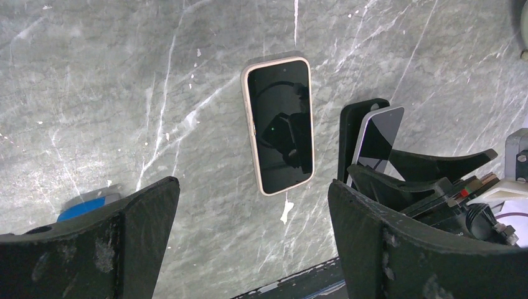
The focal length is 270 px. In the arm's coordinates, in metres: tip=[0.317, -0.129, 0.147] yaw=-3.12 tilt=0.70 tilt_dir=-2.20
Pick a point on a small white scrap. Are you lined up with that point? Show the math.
Small white scrap: pixel (288, 205)
Spot straight below the gripper: (194, 126)
Offset right in the image ≈ 0.116 m
Offset up in the image ≈ -0.122 m
Image right, in the arm's axes = (cos(yaw), sin(yaw)) = (cos(-3.12), sin(-3.12)) = (-1.000, -0.022)
Image up, in the arm's axes = (-sin(yaw), cos(yaw)) = (0.022, -1.000)
Move = offset right * image right + offset up * image up = 0.116 * (-1.000, -0.022) + (-0.122) * (0.022, -1.000) = (-0.119, 0.119) m
Goal = tip + move = (0.317, -0.129) + (-0.119, 0.119) = (0.198, -0.010) m
Length of the move = sqrt((-0.119)^2 + 0.119^2) = 0.168 m
Lined up (within 0.02 m)? 0.168 >= 0.02, so no
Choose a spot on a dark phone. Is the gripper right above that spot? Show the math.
Dark phone: pixel (354, 111)
Spot straight below the gripper: (194, 126)
Offset right in the image ≈ 0.198 m
Offset up in the image ≈ 0.000 m
Image right, in the arm's axes = (cos(yaw), sin(yaw)) = (cos(-3.12), sin(-3.12)) = (-1.000, -0.022)
Image up, in the arm's axes = (-sin(yaw), cos(yaw)) = (0.022, -1.000)
Move = offset right * image right + offset up * image up = 0.198 * (-1.000, -0.022) + 0.000 * (0.022, -1.000) = (-0.198, -0.004) m
Goal = tip + move = (0.317, -0.129) + (-0.198, -0.004) = (0.119, -0.133) m
Length of the move = sqrt((-0.198)^2 + (-0.004)^2) = 0.198 m
Lined up (within 0.02 m)? 0.198 >= 0.02, so no
